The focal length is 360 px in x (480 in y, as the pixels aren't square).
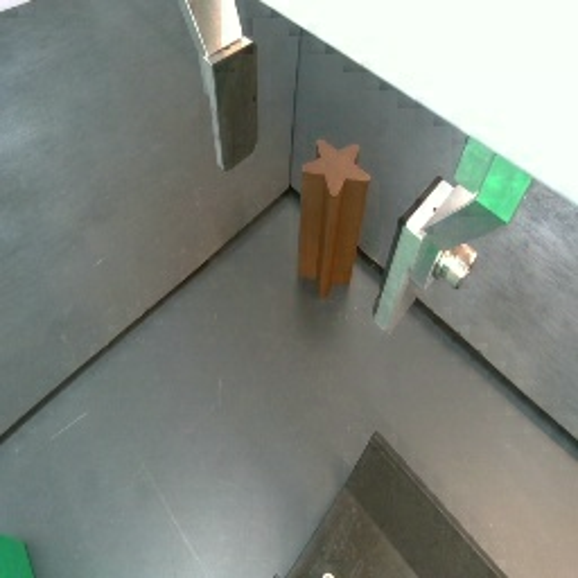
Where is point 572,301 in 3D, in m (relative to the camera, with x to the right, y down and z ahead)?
(0.230, 0.006, 0.277)

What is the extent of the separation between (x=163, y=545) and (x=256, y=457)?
0.079 meters

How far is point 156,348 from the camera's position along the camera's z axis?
1.056ft

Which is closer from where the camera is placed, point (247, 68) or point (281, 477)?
point (247, 68)

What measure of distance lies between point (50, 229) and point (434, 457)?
341 mm

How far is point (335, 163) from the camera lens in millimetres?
288

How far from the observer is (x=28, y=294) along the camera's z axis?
11.13 inches

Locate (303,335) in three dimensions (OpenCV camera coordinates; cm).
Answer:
(2.0, 3.0, 33.0)

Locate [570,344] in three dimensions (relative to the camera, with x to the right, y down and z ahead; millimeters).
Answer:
(228, 31, 277)

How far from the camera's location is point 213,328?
1.089 feet

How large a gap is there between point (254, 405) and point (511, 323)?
0.223 metres

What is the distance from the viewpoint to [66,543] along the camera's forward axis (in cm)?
25.0

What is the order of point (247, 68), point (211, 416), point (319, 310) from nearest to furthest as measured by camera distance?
1. point (247, 68)
2. point (211, 416)
3. point (319, 310)

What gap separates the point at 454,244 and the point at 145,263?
0.954ft

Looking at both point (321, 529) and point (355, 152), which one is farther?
point (355, 152)

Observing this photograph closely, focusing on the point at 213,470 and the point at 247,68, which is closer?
the point at 247,68

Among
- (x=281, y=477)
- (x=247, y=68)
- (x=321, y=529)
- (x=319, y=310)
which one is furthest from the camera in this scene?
(x=319, y=310)

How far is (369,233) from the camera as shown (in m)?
0.359

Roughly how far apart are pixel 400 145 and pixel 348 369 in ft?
0.565

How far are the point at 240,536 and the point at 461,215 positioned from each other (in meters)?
0.231

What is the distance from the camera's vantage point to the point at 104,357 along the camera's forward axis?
1.039 feet

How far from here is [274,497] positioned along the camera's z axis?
0.867ft

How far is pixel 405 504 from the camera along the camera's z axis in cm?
23.8
